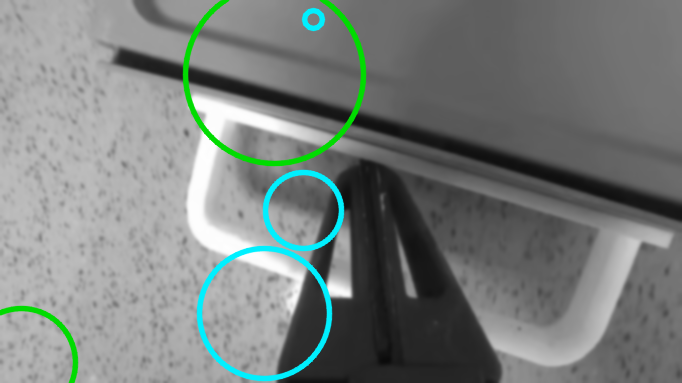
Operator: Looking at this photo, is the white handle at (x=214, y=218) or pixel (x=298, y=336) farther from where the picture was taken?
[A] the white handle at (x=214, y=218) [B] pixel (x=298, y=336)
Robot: A
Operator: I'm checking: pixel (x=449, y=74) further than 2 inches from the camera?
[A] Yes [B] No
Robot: A
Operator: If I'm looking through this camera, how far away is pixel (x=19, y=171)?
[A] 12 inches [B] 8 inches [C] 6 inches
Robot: B
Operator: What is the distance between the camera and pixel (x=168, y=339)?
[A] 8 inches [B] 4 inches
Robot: A
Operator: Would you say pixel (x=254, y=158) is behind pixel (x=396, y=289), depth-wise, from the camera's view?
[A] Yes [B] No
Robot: A
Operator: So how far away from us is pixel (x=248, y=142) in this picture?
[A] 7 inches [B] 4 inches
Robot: A
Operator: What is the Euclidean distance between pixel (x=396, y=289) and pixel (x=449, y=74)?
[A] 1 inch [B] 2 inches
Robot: B
